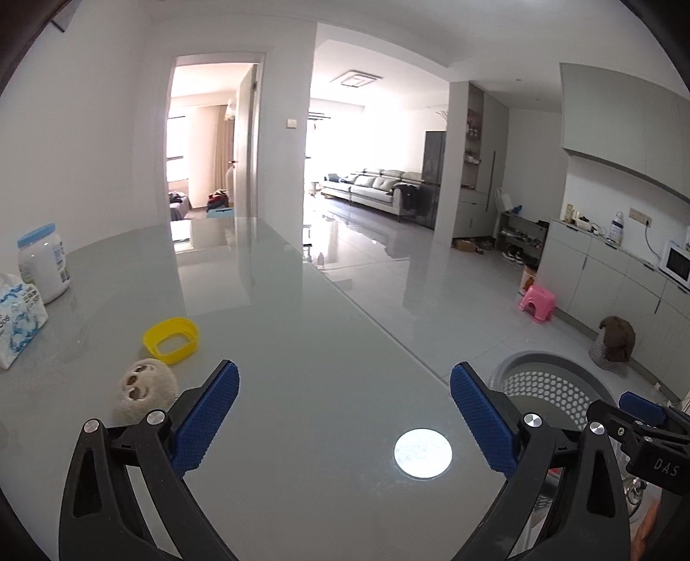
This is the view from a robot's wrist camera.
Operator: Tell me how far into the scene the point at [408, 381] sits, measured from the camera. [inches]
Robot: 10.6 inches
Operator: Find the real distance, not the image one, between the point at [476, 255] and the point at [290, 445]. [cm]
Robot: 357.3 centimetres
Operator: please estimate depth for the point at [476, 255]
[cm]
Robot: 322.1 centimetres
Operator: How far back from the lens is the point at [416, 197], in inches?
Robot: 172.9 inches
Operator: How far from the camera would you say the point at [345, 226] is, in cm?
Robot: 395.8 centimetres
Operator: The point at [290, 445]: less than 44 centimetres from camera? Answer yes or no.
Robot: yes
